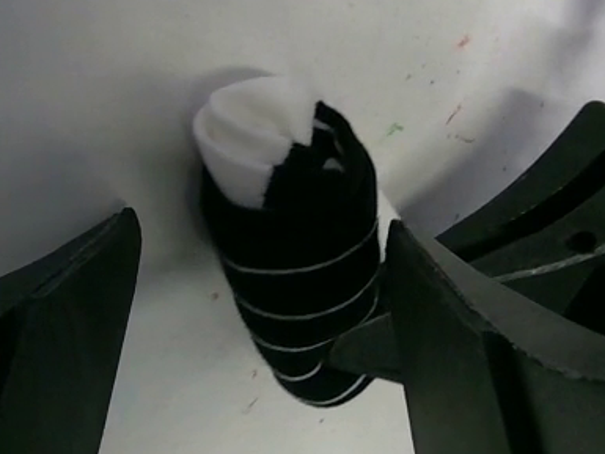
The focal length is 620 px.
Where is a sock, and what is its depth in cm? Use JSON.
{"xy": [289, 192], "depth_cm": 15.1}
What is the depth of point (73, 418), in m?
0.105
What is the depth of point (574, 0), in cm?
24.5
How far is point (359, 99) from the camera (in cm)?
18.8
